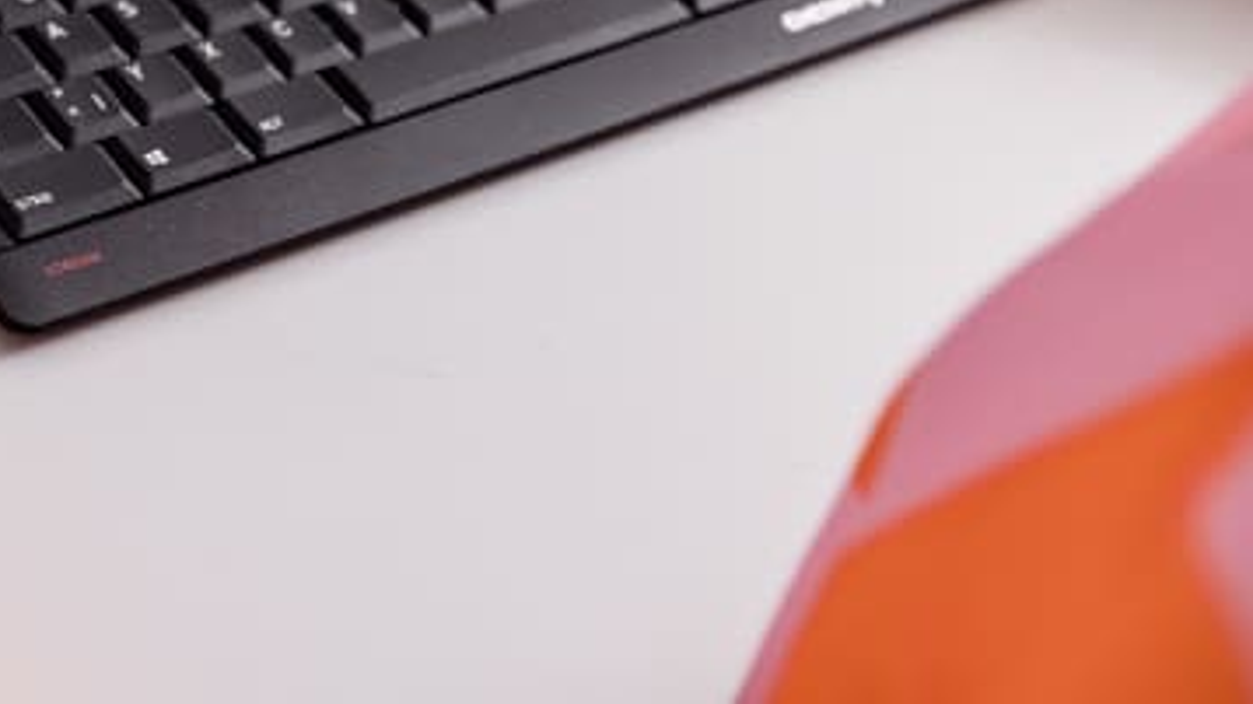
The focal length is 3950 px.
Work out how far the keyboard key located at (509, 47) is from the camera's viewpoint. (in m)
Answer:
Maybe 0.963 m.
